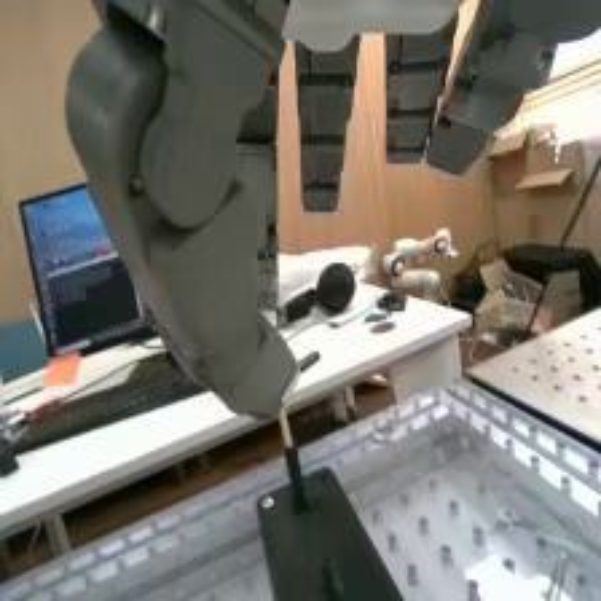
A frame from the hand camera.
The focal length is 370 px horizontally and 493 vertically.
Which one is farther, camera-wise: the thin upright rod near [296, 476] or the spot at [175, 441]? The spot at [175, 441], I'd say.
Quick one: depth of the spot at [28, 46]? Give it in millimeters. About 2308 millimeters.
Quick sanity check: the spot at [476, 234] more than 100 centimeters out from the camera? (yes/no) yes
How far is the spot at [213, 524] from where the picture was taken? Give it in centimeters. Looks like 31.6 centimeters.
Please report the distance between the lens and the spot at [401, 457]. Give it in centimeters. 32.9 centimeters.
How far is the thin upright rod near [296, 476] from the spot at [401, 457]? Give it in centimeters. I'd say 9.9 centimeters.
